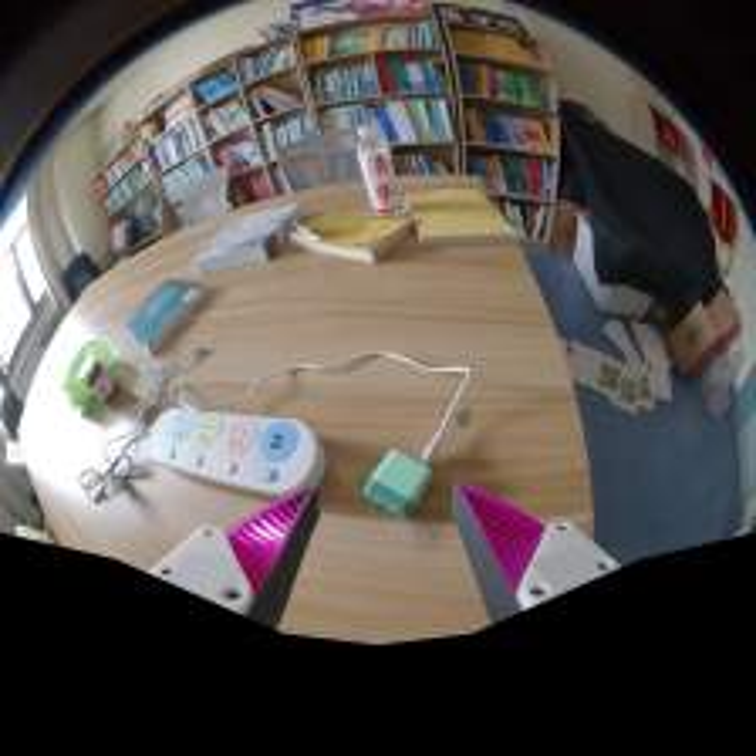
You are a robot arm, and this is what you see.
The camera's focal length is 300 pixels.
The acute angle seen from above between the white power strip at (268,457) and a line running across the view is 7°.
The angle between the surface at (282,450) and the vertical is 87°.
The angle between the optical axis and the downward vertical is 37°.
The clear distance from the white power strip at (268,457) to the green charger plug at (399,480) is 4 cm.
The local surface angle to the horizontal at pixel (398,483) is 2°.
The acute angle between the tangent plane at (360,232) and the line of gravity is 87°.
